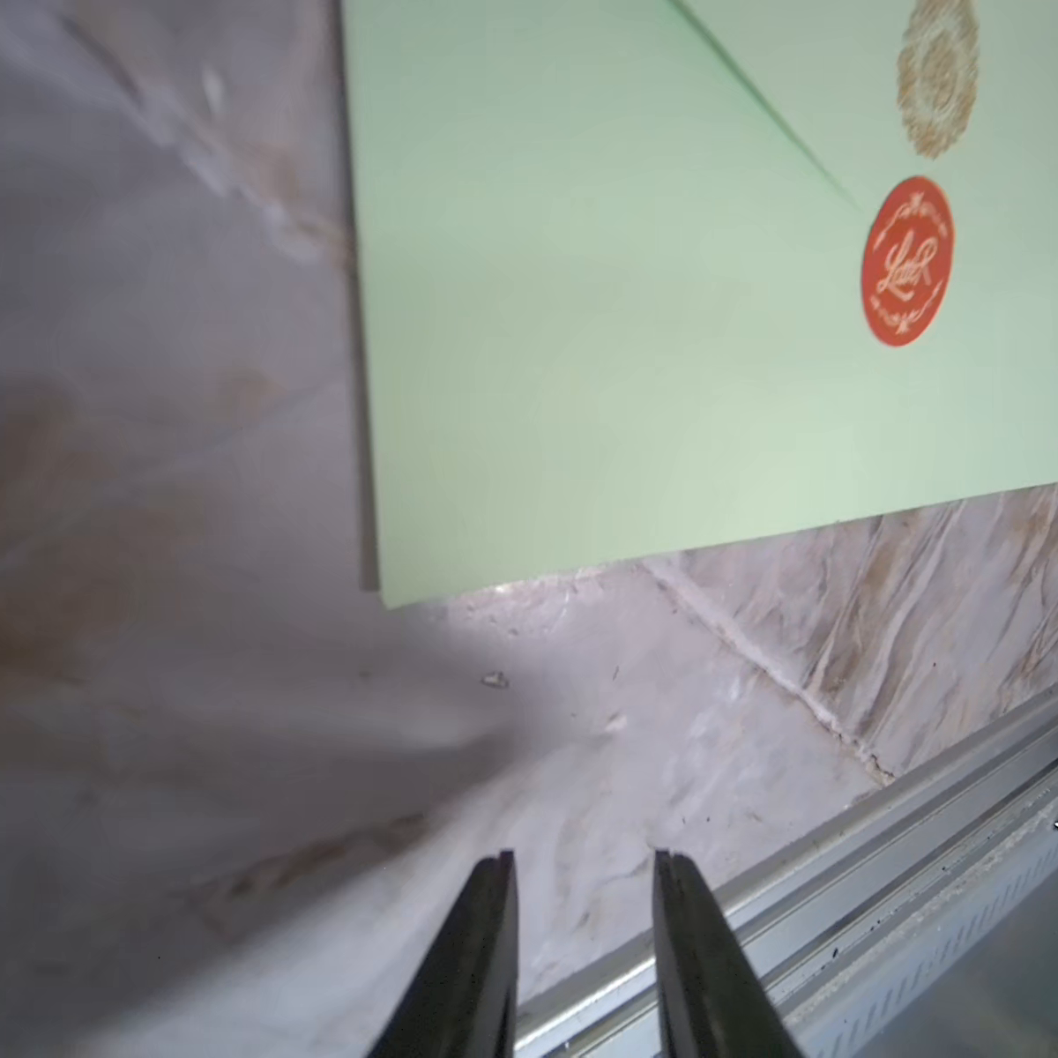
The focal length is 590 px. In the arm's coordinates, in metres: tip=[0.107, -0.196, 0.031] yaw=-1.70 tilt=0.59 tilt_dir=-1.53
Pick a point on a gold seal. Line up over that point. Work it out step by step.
Gold seal: at (938, 78)
Spot straight below the gripper: (523, 790)
Offset right in the image ≈ 0.095 m
Offset up in the image ≈ 0.119 m
Image right, in the arm's axes = (cos(yaw), sin(yaw)) = (cos(-1.70), sin(-1.70)) = (-0.129, -0.992)
Image up, in the arm's axes = (-sin(yaw), cos(yaw)) = (0.992, -0.129)
Move = offset right × image right + offset up × image up = 0.095 × (-0.129, -0.992) + 0.119 × (0.992, -0.129) = (0.106, -0.110) m
Target = tip + move = (0.107, -0.196) + (0.106, -0.110) = (0.213, -0.306) m
Length of the move = √(0.106² + (-0.110)²) = 0.153 m
Lined up before the move (within 0.02 m)? 0.153 ≥ 0.02, so no
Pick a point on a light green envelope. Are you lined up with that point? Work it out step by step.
Light green envelope: at (622, 321)
Spot straight below the gripper: (523, 790)
Offset right in the image ≈ 0.021 m
Offset up in the image ≈ 0.078 m
Image right, in the arm's axes = (cos(yaw), sin(yaw)) = (cos(-1.70), sin(-1.70)) = (-0.129, -0.992)
Image up, in the arm's axes = (-sin(yaw), cos(yaw)) = (0.992, -0.129)
Move = offset right × image right + offset up × image up = 0.021 × (-0.129, -0.992) + 0.078 × (0.992, -0.129) = (0.075, -0.031) m
Target = tip + move = (0.107, -0.196) + (0.075, -0.031) = (0.182, -0.227) m
Length of the move = √(0.075² + (-0.031)²) = 0.081 m
Lined up (within 0.02 m)? 0.081 ≥ 0.02, so no
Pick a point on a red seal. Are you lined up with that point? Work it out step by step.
Red seal: at (905, 259)
Spot straight below the gripper: (523, 790)
Offset right in the image ≈ 0.093 m
Offset up in the image ≈ 0.089 m
Image right, in the arm's axes = (cos(yaw), sin(yaw)) = (cos(-1.70), sin(-1.70)) = (-0.129, -0.992)
Image up, in the arm's axes = (-sin(yaw), cos(yaw)) = (0.992, -0.129)
Move = offset right × image right + offset up × image up = 0.093 × (-0.129, -0.992) + 0.089 × (0.992, -0.129) = (0.076, -0.104) m
Target = tip + move = (0.107, -0.196) + (0.076, -0.104) = (0.183, -0.300) m
Length of the move = √(0.076² + (-0.104)²) = 0.129 m
Lined up (within 0.02 m)? 0.129 ≥ 0.02, so no
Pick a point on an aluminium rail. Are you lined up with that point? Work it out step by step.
Aluminium rail: at (942, 823)
Spot straight below the gripper: (523, 790)
Offset right in the image ≈ 0.179 m
Offset up in the image ≈ -0.101 m
Image right, in the arm's axes = (cos(yaw), sin(yaw)) = (cos(-1.70), sin(-1.70)) = (-0.129, -0.992)
Image up, in the arm's axes = (-sin(yaw), cos(yaw)) = (0.992, -0.129)
Move = offset right × image right + offset up × image up = 0.179 × (-0.129, -0.992) + (-0.101) × (0.992, -0.129) = (-0.123, -0.165) m
Target = tip + move = (0.107, -0.196) + (-0.123, -0.165) = (-0.016, -0.361) m
Length of the move = √((-0.123)² + (-0.165)²) = 0.206 m
Lined up (within 0.02 m)? 0.206 ≥ 0.02, so no
